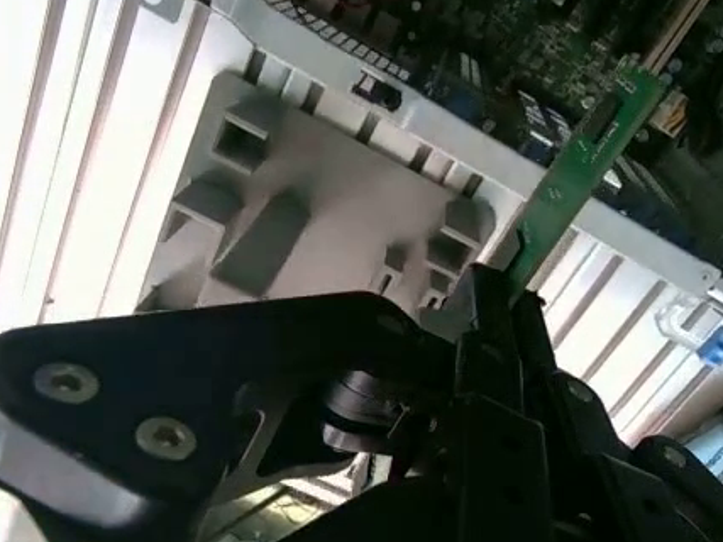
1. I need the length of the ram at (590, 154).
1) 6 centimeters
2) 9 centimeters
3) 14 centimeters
1
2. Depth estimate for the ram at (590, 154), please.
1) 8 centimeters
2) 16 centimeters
2
